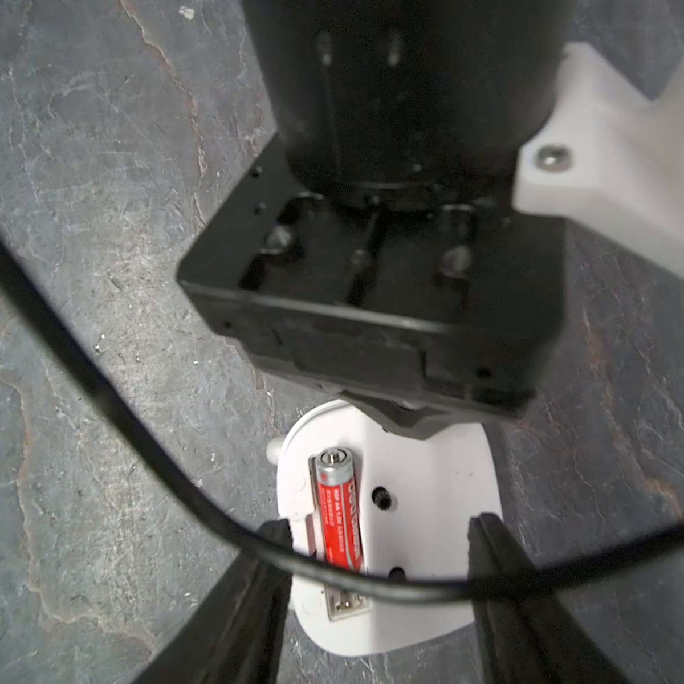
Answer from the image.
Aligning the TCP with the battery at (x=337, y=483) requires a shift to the left.
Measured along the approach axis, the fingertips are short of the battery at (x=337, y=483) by 4.7 centimeters.
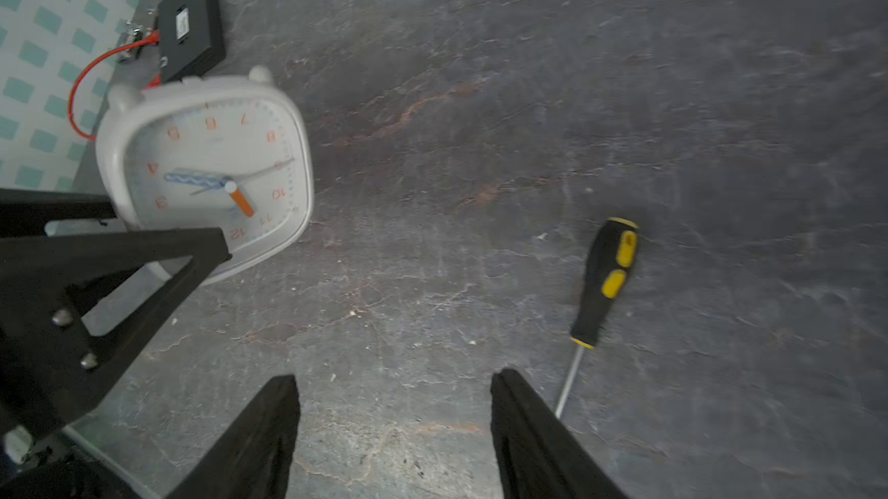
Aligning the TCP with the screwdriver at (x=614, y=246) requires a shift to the right.
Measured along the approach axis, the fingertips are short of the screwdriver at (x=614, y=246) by 13.3 centimeters.
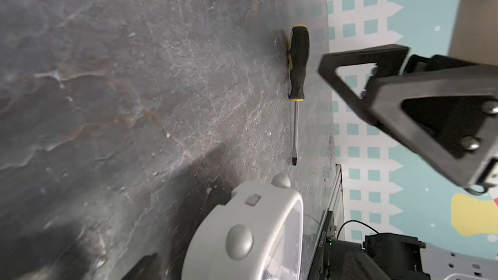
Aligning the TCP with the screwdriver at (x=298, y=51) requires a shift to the right.
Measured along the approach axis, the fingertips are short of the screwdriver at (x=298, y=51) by 23.9 centimeters.
